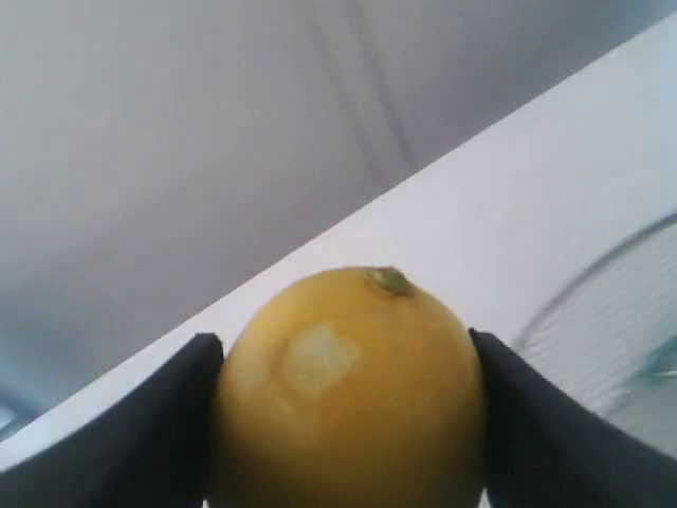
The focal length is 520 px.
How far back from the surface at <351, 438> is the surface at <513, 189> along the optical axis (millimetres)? 382 mm
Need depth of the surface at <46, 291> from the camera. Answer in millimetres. 777 mm
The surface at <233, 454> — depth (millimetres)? 90 mm
